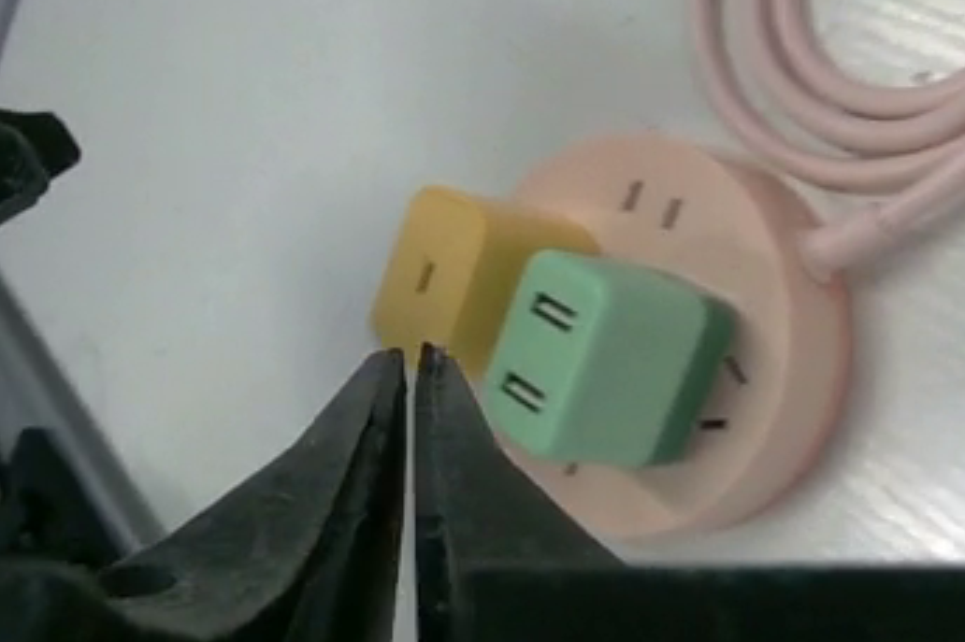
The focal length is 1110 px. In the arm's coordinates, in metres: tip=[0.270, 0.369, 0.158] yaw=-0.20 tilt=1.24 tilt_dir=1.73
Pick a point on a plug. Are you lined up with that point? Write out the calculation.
Plug: at (610, 351)
Spot straight below the gripper: (898, 418)
Gap right in the image ≈ -0.027 m
Gap up in the image ≈ 0.012 m
Image right, in the arm's axes = (cos(yaw), sin(yaw)) = (cos(-0.20), sin(-0.20)) = (0.980, -0.199)
Image up, in the arm's axes = (-sin(yaw), cos(yaw)) = (0.199, 0.980)
Move = gap right × image right + gap up × image up = -0.027 × (0.980, -0.199) + 0.012 × (0.199, 0.980) = (-0.024, 0.017) m
Goal = tip + move = (0.270, 0.369) + (-0.024, 0.017) = (0.246, 0.386) m
Length of the move = √((-0.024)² + 0.017²) = 0.029 m
Lined up (within 0.02 m)? 0.029 ≥ 0.02, so no
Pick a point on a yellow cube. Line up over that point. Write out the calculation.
Yellow cube: at (461, 253)
Spot straight below the gripper: (898, 418)
Gap right in the image ≈ -0.066 m
Gap up in the image ≈ 0.038 m
Image right, in the arm's axes = (cos(yaw), sin(yaw)) = (cos(-0.20), sin(-0.20)) = (0.980, -0.199)
Image up, in the arm's axes = (-sin(yaw), cos(yaw)) = (0.199, 0.980)
Move = gap right × image right + gap up × image up = -0.066 × (0.980, -0.199) + 0.038 × (0.199, 0.980) = (-0.057, 0.050) m
Goal = tip + move = (0.270, 0.369) + (-0.057, 0.050) = (0.213, 0.419) m
Length of the move = √((-0.057)² + 0.050²) = 0.076 m
Already lined up (within 0.02 m)? 0.076 ≥ 0.02, so no
